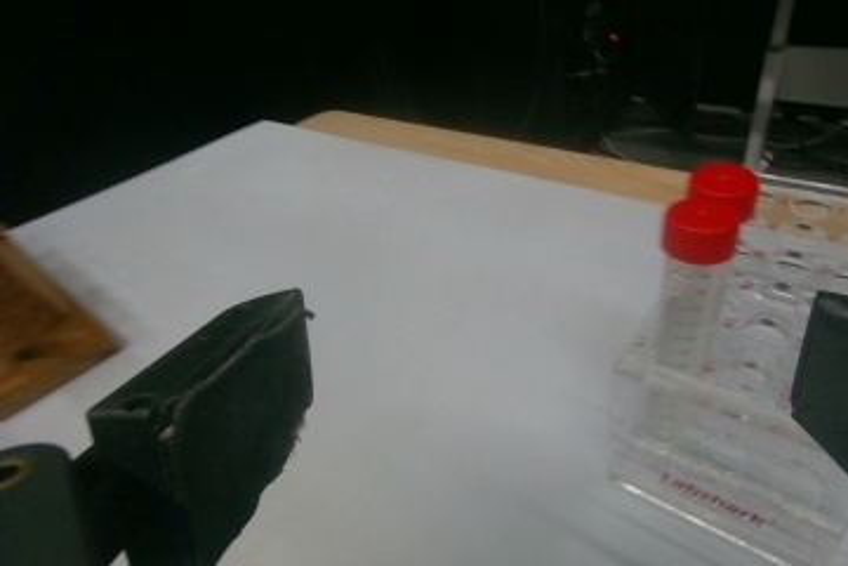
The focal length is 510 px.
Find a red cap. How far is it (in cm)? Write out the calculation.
Pixel: (703, 222)
Edges: (665, 228), (735, 235)
Span in pixels = √((735 − 665)² + (235 − 228)²) = 70 px
Actual span ≈ 1.8 cm
Distance from the camera = focal length × actual span ÷ span in pixels = 510 × 1.8 ÷ 70 = 13.1 cm
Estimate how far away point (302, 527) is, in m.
0.216
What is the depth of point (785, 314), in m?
0.189
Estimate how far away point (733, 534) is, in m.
0.193
